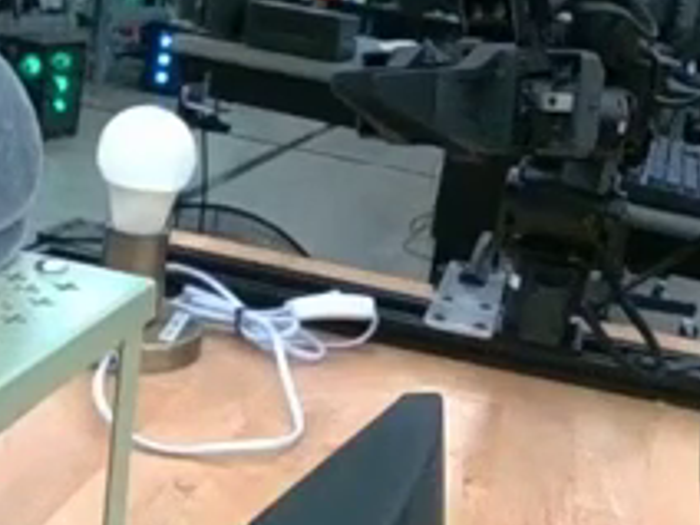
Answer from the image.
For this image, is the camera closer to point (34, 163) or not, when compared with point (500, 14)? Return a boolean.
True

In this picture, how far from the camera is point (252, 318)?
741 mm.

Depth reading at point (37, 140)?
356 mm.

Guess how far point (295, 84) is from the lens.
1225 mm.

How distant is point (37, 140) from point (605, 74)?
407 mm.

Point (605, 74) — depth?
658 mm.

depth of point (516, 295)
777 mm.

